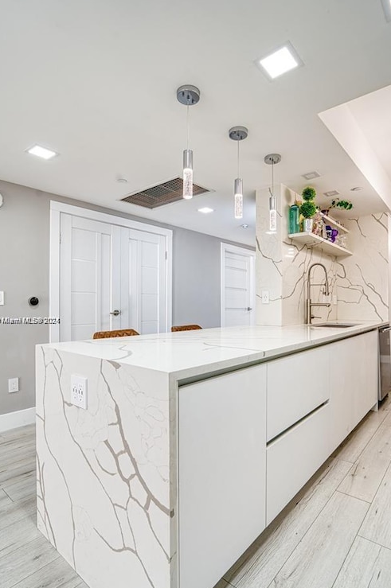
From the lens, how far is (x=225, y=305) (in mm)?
5404

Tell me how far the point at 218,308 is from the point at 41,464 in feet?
13.2

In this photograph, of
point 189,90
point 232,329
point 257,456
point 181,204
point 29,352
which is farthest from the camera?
point 181,204

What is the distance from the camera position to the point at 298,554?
126cm

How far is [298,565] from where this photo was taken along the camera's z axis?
3.95 feet

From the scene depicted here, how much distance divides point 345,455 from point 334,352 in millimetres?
818

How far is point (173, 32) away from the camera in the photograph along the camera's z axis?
56.1 inches

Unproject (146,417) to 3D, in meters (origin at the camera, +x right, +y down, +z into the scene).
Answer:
(-0.14, 0.37, 0.91)

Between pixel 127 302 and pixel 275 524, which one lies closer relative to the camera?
pixel 275 524

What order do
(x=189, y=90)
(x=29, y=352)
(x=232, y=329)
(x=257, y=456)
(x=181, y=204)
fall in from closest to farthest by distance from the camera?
(x=257, y=456)
(x=189, y=90)
(x=232, y=329)
(x=29, y=352)
(x=181, y=204)

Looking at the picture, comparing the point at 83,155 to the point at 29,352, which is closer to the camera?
the point at 83,155

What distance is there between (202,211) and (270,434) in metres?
3.03

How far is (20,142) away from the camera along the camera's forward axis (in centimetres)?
237

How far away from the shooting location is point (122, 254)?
3.91 metres

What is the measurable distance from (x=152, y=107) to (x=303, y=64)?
0.84 metres

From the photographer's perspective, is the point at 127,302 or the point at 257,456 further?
the point at 127,302

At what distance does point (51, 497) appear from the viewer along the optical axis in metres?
1.37

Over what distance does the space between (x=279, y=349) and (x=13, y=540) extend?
1532mm

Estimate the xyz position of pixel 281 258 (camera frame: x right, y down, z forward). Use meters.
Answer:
(0.81, -0.32, 2.94)

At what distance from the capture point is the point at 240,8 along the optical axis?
51.4 inches

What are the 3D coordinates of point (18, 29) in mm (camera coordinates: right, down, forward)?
(-722, -1079, 1440)

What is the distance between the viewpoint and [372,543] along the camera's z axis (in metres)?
1.31

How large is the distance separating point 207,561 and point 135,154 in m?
2.52
